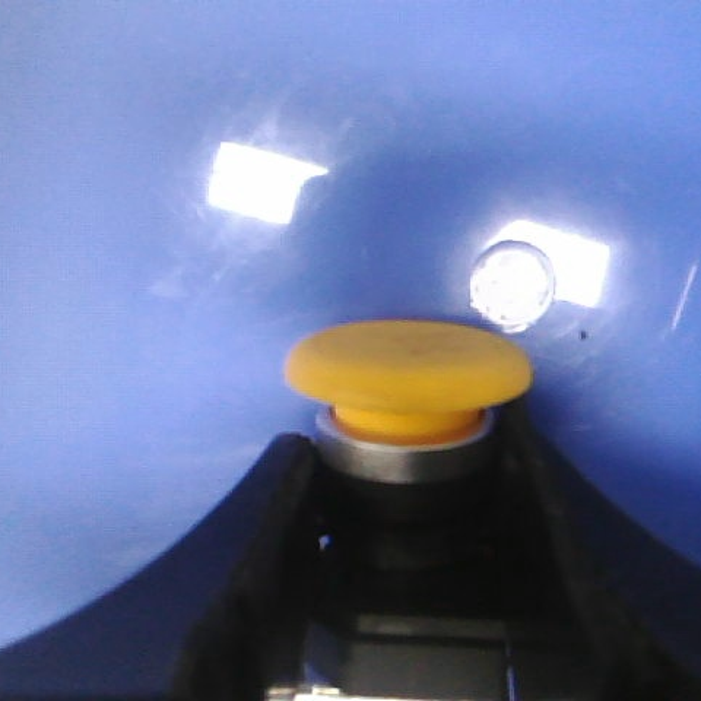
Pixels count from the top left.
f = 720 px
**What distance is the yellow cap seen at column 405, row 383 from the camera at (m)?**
0.104 m, roughly.

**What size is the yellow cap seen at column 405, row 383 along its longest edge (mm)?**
Somewhere around 38 mm.

